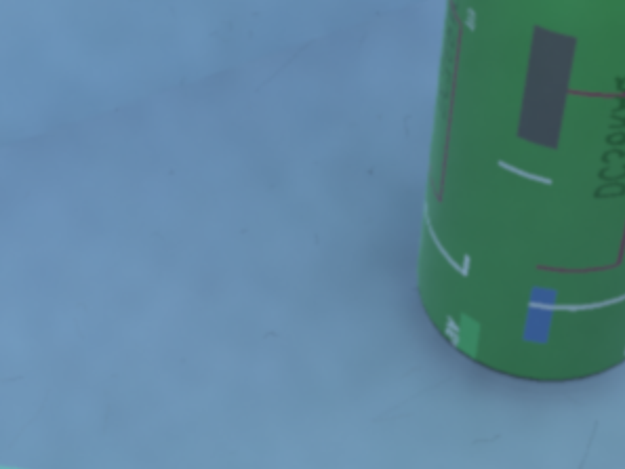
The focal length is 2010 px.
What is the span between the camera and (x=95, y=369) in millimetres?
427

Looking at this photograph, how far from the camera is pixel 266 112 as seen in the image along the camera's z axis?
47.6 centimetres

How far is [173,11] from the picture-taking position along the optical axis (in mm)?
461

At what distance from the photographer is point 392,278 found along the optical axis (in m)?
0.45

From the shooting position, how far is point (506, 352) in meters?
0.42
